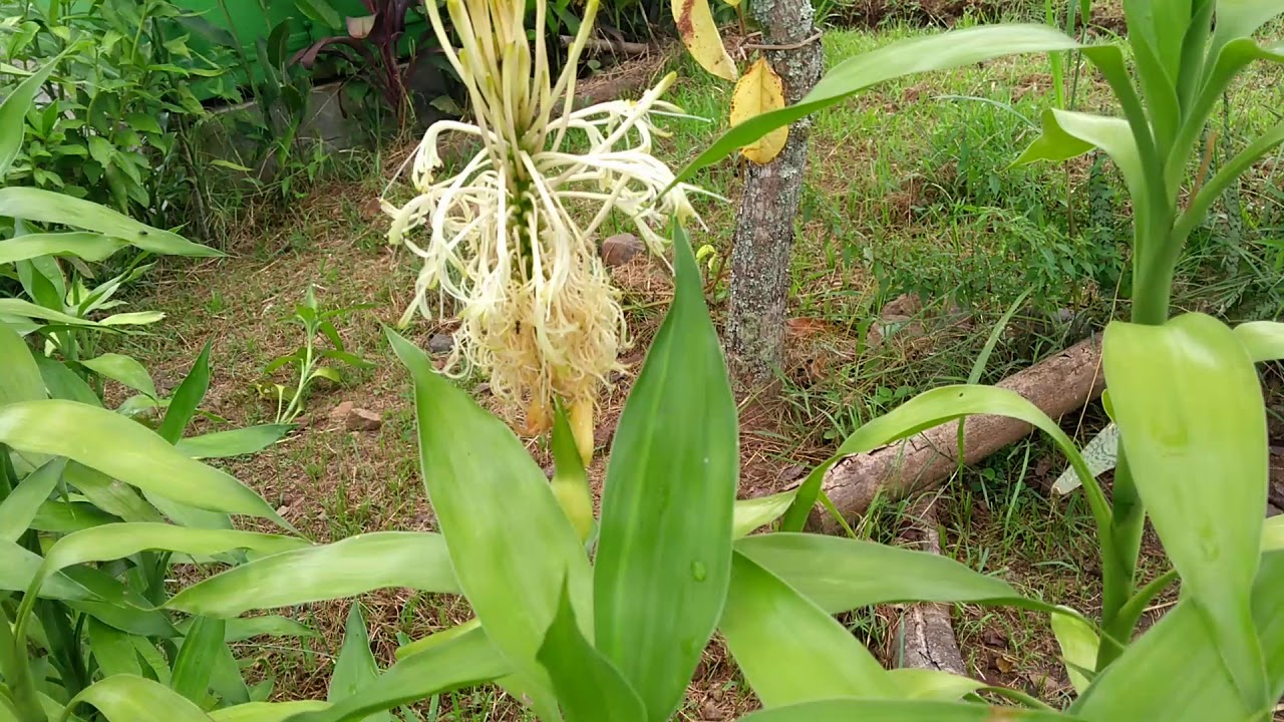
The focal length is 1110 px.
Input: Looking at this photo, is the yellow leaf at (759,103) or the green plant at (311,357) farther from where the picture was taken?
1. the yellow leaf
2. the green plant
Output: 2.
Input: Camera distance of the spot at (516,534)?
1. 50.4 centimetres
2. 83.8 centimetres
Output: 2.
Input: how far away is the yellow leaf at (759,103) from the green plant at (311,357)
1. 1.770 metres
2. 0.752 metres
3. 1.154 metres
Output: 3.
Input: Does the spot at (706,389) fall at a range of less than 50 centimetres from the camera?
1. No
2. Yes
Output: 1.
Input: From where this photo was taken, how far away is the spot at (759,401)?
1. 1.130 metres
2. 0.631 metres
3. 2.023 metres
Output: 3.
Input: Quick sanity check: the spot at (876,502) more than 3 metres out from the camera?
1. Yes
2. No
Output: 2.
